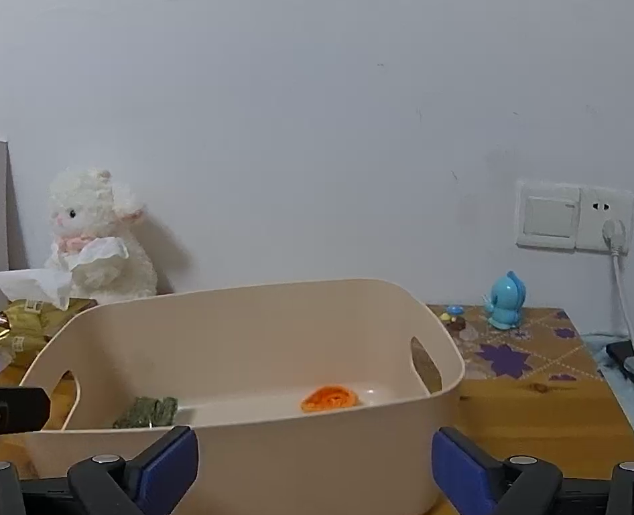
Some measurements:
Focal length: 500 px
Query: Distance of pixel (103, 12) from the lens? [centimetres] A rough figure will do.
Result: Around 60 centimetres.
Query: Taking pixel (574, 489) as the closer one, how much farther is pixel (244, 9)? [centimetres] A rough figure will do.
Result: About 50 centimetres further away.
Query: Which sits further from the lens, pixel (283, 58) or pixel (231, 477)?
Result: The more distant is pixel (283, 58).
Query: Report the depth value at pixel (288, 274). [centimetres] A rough figure will do.
Result: About 68 centimetres from the camera.
